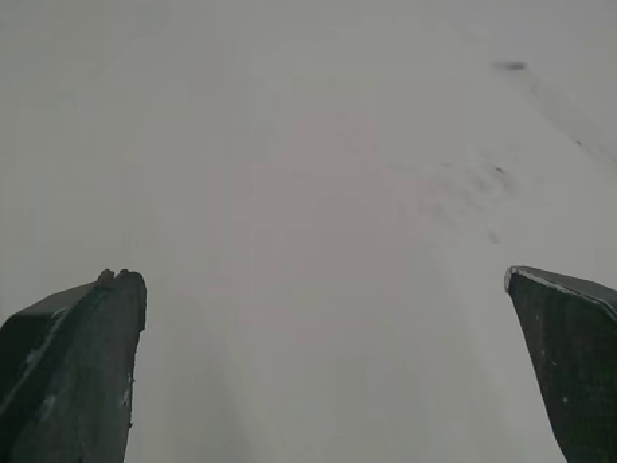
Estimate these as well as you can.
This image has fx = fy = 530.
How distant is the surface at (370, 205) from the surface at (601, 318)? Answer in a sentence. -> distance from the surface at (601, 318) to the surface at (370, 205) is roughly 152 mm
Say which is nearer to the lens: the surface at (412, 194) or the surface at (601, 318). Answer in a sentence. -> Comparing how far the surface at (412, 194) and the surface at (601, 318) are from the camera, the nearer is the surface at (601, 318).
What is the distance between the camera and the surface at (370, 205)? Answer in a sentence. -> Looking through the camera, the surface at (370, 205) is about 222 mm away.
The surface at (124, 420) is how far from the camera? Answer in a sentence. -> The camera's distance to the surface at (124, 420) comes out to 85 mm.
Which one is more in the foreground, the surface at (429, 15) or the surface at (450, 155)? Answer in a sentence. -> Comparing the surface at (429, 15) with the surface at (450, 155), the nearer to the camera is the surface at (450, 155).
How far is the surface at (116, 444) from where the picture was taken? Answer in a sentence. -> From where the picture was taken, the surface at (116, 444) is about 80 mm away.
